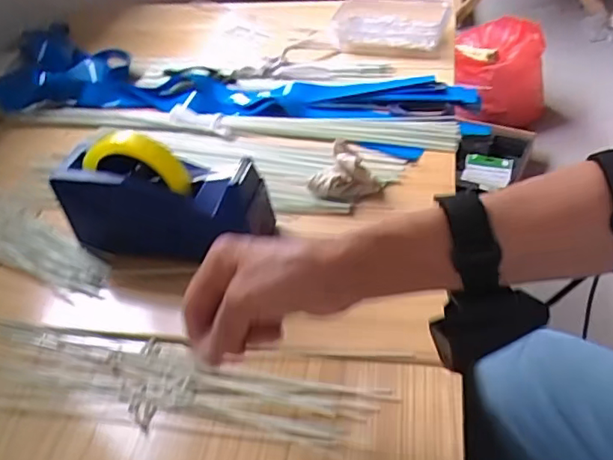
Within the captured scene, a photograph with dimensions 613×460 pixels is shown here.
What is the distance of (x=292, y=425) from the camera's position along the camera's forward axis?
42.4 cm

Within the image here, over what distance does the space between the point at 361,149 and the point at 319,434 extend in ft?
1.222

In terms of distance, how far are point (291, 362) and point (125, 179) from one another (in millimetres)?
230

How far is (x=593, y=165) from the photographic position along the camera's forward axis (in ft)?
1.043

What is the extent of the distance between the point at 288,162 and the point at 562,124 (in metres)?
1.193

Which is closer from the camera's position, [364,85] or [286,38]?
[364,85]

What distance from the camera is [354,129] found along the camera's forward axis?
2.249 feet

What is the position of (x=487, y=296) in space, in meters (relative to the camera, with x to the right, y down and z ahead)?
(0.111, 0.041, 0.327)

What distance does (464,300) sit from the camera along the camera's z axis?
0.328 meters

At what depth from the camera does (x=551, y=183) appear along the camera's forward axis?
321 millimetres

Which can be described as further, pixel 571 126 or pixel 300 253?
pixel 571 126

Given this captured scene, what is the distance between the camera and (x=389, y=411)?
42.4 centimetres

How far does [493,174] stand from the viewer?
137.2 centimetres

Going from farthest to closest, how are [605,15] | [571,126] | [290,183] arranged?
[605,15] > [571,126] > [290,183]

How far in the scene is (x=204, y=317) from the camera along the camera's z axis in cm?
36.1

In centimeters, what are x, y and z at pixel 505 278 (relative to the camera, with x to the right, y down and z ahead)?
(12.2, 3.0, 32.6)

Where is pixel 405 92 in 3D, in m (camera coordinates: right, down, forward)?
(0.132, -0.183, 0.719)

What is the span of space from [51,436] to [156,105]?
497 mm

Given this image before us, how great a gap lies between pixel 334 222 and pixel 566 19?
154.3 cm

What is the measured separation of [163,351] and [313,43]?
554 mm

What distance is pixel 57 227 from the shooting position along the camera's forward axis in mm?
612

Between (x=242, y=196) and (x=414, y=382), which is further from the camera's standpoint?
(x=242, y=196)

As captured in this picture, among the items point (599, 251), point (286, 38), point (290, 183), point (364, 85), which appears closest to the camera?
point (599, 251)
